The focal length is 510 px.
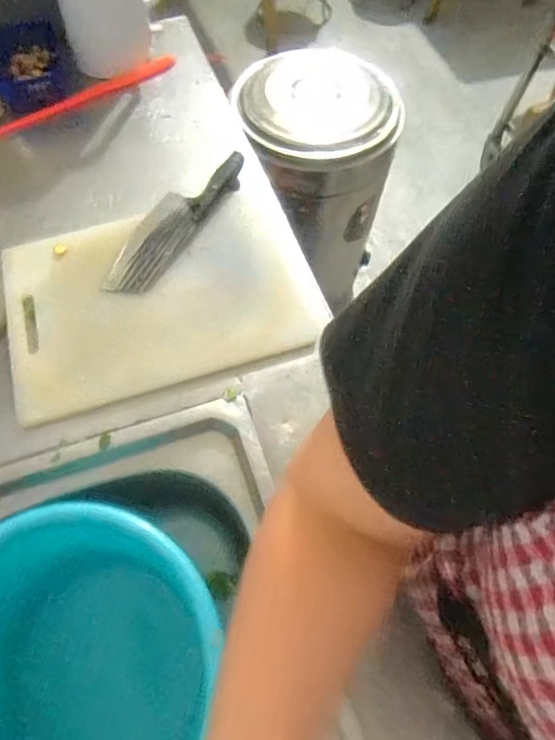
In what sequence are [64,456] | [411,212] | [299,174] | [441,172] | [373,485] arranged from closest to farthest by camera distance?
[373,485], [64,456], [299,174], [411,212], [441,172]

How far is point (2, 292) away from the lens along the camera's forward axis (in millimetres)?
669

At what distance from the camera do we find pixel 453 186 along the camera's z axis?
2.198 meters

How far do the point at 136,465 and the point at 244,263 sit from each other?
1.014 feet

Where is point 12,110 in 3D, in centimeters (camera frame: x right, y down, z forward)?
(-45.9, -44.9, 80.9)

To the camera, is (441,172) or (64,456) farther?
(441,172)

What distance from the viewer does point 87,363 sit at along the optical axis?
63.5 cm

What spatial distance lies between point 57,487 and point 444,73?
7.698 ft

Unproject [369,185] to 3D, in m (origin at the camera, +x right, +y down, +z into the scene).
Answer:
(0.203, -0.419, 1.147)

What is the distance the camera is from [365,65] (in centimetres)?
118.9

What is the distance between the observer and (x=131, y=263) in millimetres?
682

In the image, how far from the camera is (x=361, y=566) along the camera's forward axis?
0.310 meters

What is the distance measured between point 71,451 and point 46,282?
0.248 metres

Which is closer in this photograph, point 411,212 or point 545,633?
point 545,633

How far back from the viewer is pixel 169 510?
0.719 m

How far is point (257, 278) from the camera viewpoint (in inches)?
27.89

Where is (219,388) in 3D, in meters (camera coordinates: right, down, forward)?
(-0.074, 0.021, 0.636)

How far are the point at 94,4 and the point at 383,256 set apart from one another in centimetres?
119.3

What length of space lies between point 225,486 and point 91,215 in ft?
1.522

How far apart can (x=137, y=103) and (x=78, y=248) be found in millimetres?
337

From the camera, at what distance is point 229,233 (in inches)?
28.99

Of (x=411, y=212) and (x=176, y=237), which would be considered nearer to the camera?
(x=176, y=237)

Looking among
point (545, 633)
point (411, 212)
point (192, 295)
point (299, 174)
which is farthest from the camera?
point (411, 212)
